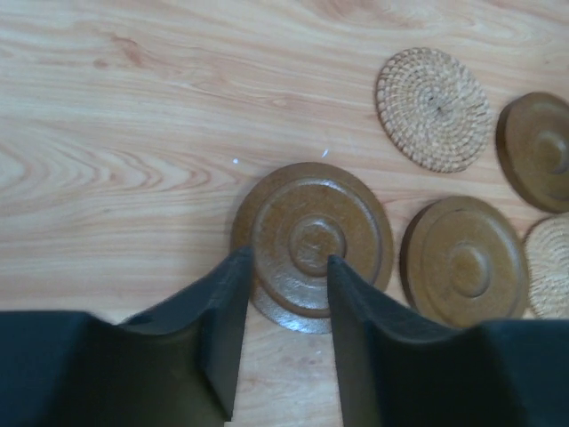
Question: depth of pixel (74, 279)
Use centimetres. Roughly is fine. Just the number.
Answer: 19

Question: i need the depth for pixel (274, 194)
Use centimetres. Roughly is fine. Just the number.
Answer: 22

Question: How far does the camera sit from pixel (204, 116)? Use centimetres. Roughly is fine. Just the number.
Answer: 23

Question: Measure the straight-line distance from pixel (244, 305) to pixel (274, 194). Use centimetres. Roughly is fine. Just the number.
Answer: 10

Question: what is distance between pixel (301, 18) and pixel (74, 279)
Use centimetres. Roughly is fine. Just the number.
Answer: 24

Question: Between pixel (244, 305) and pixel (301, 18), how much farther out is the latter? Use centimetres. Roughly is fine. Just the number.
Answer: 14

